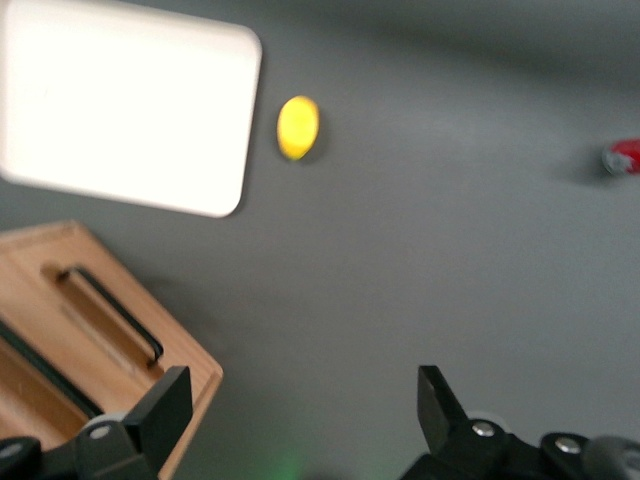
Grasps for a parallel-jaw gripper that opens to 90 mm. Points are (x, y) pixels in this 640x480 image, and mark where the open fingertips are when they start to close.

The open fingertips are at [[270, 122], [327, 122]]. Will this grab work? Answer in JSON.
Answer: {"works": true}

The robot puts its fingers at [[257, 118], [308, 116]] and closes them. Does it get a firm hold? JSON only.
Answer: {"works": false, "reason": "finger_hits_object"}

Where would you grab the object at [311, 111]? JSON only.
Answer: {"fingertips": [[274, 130], [324, 130]]}

